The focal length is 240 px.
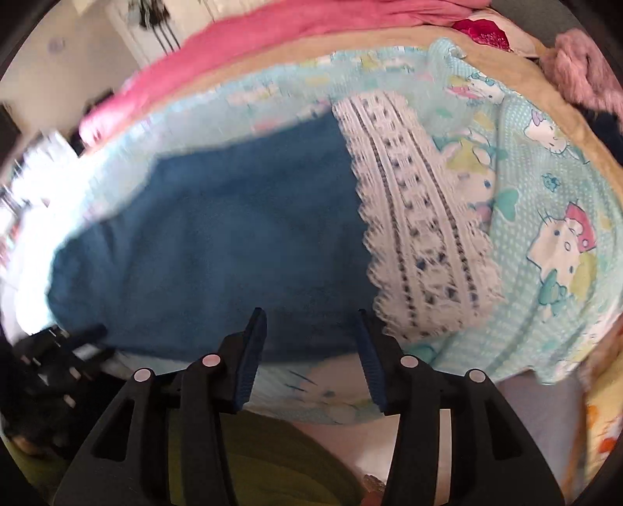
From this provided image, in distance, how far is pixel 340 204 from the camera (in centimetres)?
15.9

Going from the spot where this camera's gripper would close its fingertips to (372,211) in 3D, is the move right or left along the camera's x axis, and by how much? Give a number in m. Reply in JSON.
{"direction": "right", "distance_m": 0.040}

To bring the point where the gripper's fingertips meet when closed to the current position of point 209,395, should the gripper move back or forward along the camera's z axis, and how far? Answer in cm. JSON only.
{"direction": "back", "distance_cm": 7.1}

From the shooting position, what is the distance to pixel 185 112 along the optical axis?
1.230 ft

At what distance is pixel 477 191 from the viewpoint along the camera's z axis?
0.457ft

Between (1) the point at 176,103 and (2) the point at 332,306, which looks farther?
(1) the point at 176,103

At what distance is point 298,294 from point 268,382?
2.54 inches

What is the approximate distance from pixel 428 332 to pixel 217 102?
0.464m

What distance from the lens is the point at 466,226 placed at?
5.17 inches

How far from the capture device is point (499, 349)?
0.104 meters

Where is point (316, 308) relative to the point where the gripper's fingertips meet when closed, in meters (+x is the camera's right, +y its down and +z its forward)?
(0.003, -0.007, 0.003)

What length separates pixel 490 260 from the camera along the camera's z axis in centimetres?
11.8

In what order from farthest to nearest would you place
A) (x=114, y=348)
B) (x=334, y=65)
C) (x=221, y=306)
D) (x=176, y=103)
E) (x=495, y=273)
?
1. (x=176, y=103)
2. (x=334, y=65)
3. (x=114, y=348)
4. (x=221, y=306)
5. (x=495, y=273)

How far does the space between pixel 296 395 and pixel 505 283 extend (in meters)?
0.153

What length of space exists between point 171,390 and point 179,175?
220mm

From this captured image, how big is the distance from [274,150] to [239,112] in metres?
0.171

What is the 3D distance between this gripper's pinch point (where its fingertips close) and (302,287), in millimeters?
22

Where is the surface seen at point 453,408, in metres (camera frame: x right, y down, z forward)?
(0.051, 0.054, 0.060)

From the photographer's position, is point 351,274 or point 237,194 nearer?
point 351,274

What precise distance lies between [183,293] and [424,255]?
16.8 centimetres

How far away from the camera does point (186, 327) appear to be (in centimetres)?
15.3

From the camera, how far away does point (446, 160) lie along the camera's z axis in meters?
0.158

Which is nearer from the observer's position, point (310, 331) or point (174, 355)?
point (310, 331)

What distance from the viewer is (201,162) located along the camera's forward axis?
0.216 m

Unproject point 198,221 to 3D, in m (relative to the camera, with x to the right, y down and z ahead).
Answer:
(-0.094, -0.030, 0.185)

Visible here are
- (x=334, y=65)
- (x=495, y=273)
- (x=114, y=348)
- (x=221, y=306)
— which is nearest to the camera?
(x=495, y=273)

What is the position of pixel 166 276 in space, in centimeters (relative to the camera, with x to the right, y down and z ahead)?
(-11.8, 1.7, 17.2)
